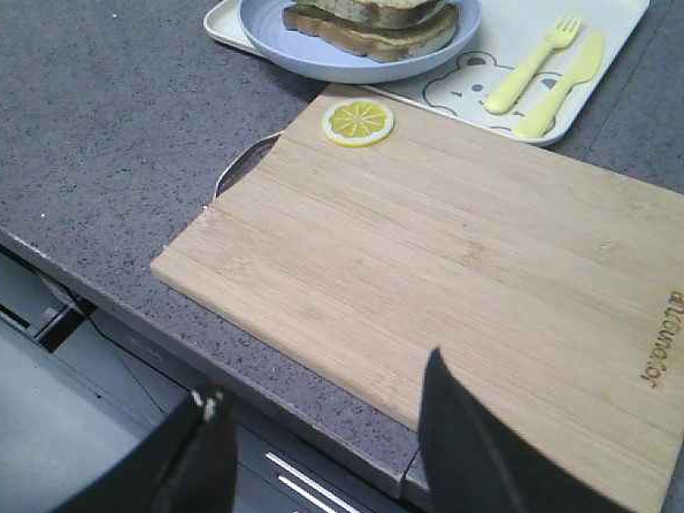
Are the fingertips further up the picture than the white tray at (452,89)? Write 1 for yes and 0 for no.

0.

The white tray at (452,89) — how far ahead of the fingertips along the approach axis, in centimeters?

The white tray at (452,89) is 42.7 centimeters ahead.

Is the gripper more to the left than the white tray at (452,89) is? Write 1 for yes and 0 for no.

1

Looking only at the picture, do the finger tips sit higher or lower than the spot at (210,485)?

The finger tips are higher in the picture.

